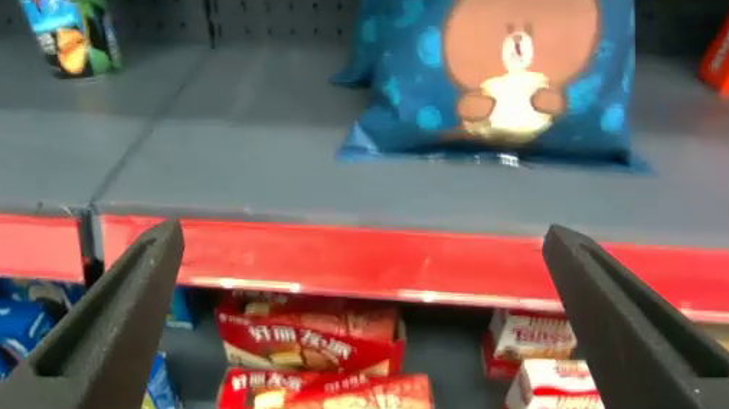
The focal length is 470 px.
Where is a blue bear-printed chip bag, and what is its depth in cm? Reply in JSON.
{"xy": [503, 82], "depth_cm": 27.5}
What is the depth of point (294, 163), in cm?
32.5
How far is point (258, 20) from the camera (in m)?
0.499
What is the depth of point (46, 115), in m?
0.393
